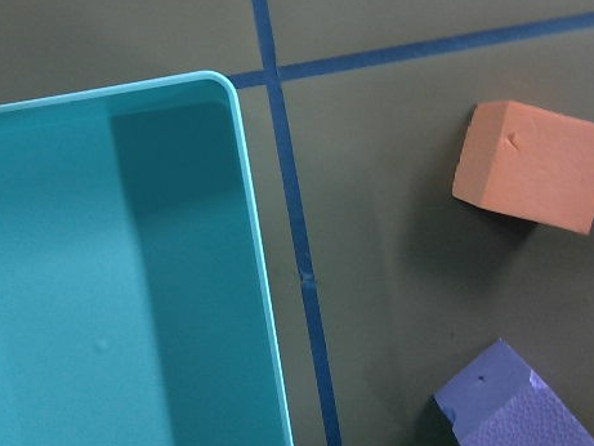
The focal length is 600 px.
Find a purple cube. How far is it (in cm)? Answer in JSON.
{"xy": [513, 407], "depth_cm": 34.4}
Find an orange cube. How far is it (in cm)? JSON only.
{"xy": [531, 165], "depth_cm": 33.5}
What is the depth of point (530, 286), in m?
0.398
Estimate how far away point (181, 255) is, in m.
0.398
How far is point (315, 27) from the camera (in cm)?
38.9
